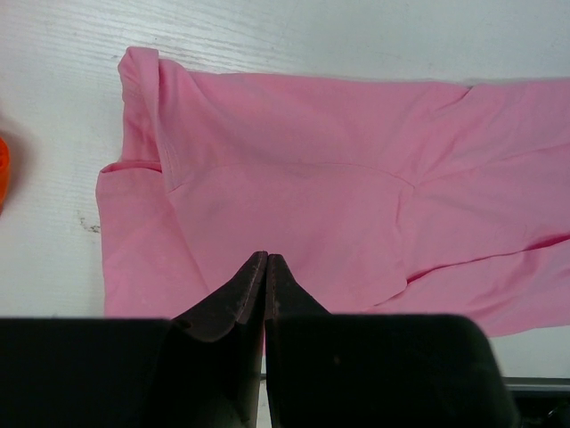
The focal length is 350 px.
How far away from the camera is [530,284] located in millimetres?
379

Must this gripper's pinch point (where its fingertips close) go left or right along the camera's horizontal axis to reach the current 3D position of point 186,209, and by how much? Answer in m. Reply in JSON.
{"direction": "left", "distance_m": 0.072}

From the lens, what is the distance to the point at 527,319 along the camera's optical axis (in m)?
0.40

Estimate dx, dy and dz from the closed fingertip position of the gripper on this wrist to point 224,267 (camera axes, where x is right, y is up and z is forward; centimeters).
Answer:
(-4.4, -2.5, 15.6)

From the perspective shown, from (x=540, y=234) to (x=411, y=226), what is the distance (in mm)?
154

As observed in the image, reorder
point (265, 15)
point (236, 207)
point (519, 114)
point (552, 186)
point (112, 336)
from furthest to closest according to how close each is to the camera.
point (552, 186), point (519, 114), point (236, 207), point (265, 15), point (112, 336)

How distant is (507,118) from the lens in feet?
1.02

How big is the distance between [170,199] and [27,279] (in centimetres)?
13.4

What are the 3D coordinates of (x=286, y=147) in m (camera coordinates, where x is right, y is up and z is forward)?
(0.004, 0.059, 0.283)

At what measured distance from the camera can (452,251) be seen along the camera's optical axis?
34.9 centimetres

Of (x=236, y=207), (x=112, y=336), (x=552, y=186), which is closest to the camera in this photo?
(x=112, y=336)

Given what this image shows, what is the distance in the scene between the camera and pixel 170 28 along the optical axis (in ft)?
0.80

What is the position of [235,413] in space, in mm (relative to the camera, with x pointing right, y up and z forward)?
(-9, -38, 67)

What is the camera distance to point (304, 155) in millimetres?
288

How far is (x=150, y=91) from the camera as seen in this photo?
0.25 metres

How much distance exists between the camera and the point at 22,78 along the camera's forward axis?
235 millimetres

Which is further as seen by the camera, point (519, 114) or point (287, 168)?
point (519, 114)

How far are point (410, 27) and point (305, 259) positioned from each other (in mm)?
211

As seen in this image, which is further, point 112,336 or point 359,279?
point 359,279

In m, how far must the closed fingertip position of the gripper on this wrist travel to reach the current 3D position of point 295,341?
0.12

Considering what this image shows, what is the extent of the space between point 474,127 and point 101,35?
0.31m

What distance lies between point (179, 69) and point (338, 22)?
12.5 cm

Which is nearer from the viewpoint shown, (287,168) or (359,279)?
(287,168)

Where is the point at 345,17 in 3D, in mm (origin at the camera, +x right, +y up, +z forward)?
(48, 153, 262)

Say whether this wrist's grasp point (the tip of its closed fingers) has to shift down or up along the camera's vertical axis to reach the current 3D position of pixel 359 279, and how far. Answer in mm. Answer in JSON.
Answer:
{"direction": "down", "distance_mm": 41}

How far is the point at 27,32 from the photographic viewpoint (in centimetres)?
22.8

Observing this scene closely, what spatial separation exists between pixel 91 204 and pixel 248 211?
12.3 centimetres
